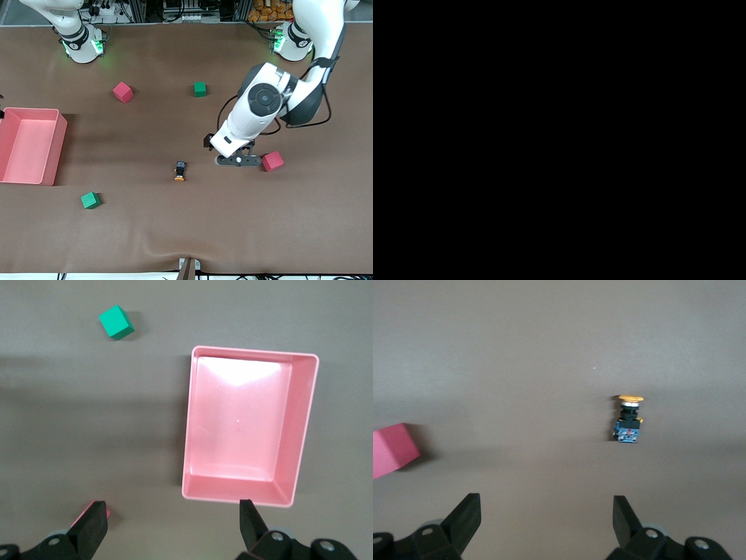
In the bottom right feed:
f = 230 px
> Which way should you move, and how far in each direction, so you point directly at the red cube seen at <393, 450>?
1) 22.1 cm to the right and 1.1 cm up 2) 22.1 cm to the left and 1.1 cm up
2
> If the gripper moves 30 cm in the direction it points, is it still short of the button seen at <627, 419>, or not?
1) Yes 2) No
2
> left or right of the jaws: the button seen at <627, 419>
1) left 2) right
2
